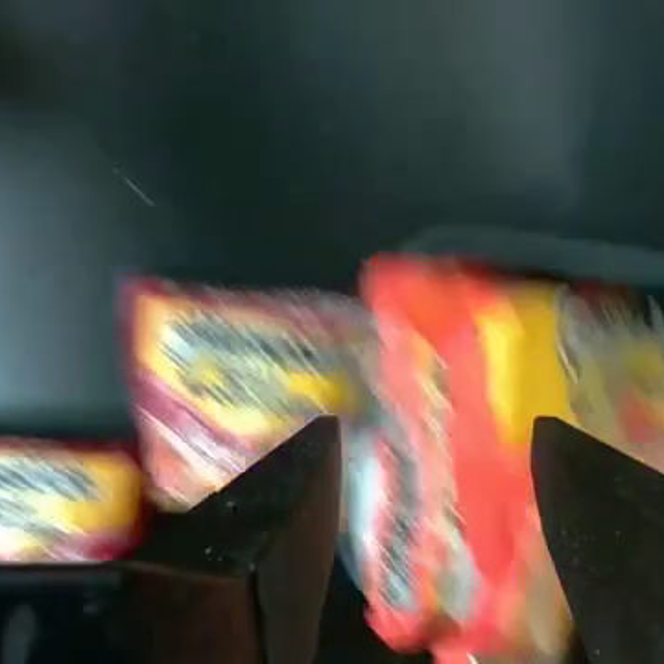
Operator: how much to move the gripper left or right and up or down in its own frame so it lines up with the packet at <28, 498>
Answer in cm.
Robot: Left: 18.8 cm, down: 12.2 cm.
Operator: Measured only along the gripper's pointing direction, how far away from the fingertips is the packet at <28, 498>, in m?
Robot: 0.154 m.
